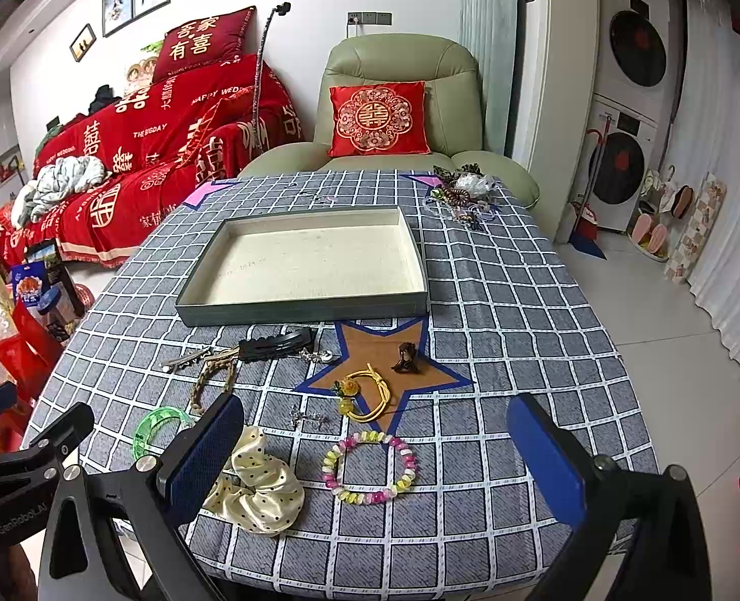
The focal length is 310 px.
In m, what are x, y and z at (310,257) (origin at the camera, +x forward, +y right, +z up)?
(0.426, -0.083, 0.059)

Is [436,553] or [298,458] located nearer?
[436,553]

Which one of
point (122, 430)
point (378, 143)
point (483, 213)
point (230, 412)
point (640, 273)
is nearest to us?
point (230, 412)

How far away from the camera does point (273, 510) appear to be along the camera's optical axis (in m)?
0.180

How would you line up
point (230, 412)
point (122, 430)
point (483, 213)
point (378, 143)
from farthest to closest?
point (378, 143)
point (483, 213)
point (122, 430)
point (230, 412)

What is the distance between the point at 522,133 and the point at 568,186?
0.344m

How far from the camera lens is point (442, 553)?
167 millimetres

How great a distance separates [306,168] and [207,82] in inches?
42.89

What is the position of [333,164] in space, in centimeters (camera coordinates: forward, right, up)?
(110.0, -13.8, 51.7)

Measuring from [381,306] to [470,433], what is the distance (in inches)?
6.23

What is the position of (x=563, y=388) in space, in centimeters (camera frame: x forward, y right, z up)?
(26.5, 19.7, -8.8)

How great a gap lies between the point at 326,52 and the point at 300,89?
11.03 inches

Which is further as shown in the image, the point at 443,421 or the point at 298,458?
the point at 443,421

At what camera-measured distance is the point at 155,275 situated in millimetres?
416

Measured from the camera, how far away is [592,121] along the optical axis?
41.74 inches

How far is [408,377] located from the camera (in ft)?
0.946

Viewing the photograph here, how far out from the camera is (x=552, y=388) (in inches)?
10.46

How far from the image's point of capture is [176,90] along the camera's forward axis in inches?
50.26

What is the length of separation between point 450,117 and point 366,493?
1409mm

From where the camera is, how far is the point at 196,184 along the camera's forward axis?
1051mm

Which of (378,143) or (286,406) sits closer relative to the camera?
(286,406)

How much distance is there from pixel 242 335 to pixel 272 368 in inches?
2.45

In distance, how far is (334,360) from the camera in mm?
303
